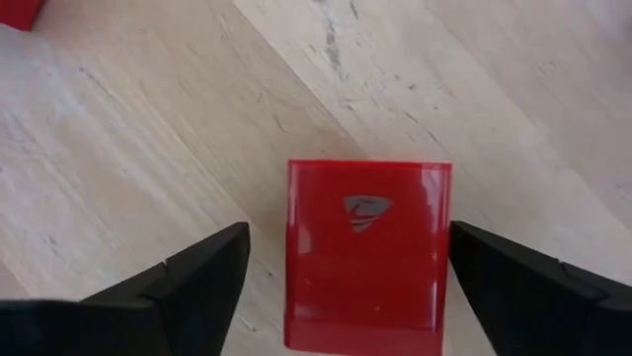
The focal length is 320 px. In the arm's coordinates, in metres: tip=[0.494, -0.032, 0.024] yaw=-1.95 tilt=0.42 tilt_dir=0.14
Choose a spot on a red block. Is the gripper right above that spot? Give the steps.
Red block: pixel (367, 251)
Going straight down, the gripper lands at: (348, 233)
Error right in the image ≈ 0.008 m
Error up in the image ≈ -0.001 m
Image right, in the arm's axes = (cos(yaw), sin(yaw)) = (cos(-1.95), sin(-1.95)) = (-0.370, -0.929)
Image up, in the arm's axes = (-sin(yaw), cos(yaw)) = (0.929, -0.370)
Move = error right × image right + error up × image up = 0.008 × (-0.370, -0.929) + (-0.001) × (0.929, -0.370) = (-0.004, -0.007) m
Goal = tip + move = (0.494, -0.032) + (-0.004, -0.007) = (0.490, -0.039) m
Length of the move = √((-0.004)² + (-0.007)²) = 0.008 m
Lined up (within 0.02 m)? 0.008 < 0.02, so yes
